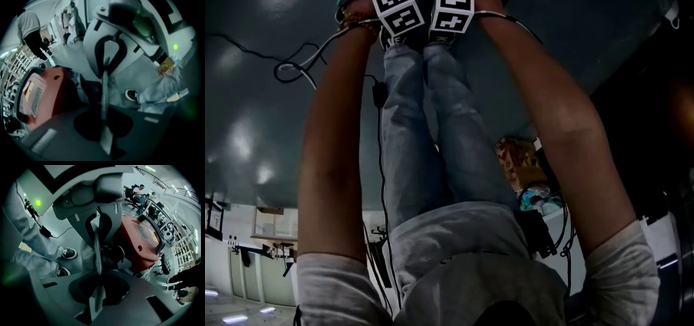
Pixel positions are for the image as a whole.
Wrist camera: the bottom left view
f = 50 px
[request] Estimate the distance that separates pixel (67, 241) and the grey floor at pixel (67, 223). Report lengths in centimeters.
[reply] Around 35.8 centimeters, point to point.
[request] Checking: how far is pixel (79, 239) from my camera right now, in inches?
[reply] Around 21.0 inches.
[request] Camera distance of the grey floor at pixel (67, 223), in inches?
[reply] The depth is 25.4 inches.
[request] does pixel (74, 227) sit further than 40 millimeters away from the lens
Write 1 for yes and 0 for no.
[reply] 1
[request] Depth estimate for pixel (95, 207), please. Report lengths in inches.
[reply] Its depth is about 2.8 inches.
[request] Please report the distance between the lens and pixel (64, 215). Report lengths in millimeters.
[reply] 65 millimeters.
